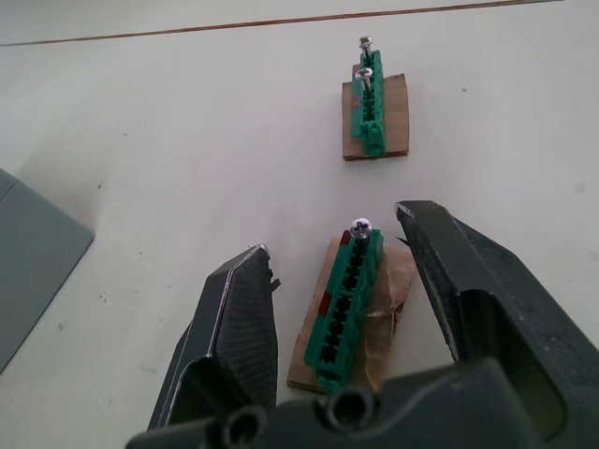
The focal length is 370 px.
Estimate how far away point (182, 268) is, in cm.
14.4
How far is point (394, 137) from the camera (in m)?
0.14
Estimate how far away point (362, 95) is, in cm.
14.0
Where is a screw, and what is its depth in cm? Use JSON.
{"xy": [362, 75], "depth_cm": 14.0}
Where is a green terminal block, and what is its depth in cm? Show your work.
Location: (333, 341)
Edges: (321, 384), (365, 238)
Size in pixels = sqrt((365 - 321)^2 + (384 - 238)^2) = 152 px
Real size: about 4.1 cm
Distance = focal length * real size / size in pixels = 370 * 4.1 / 152 = 10.0 cm
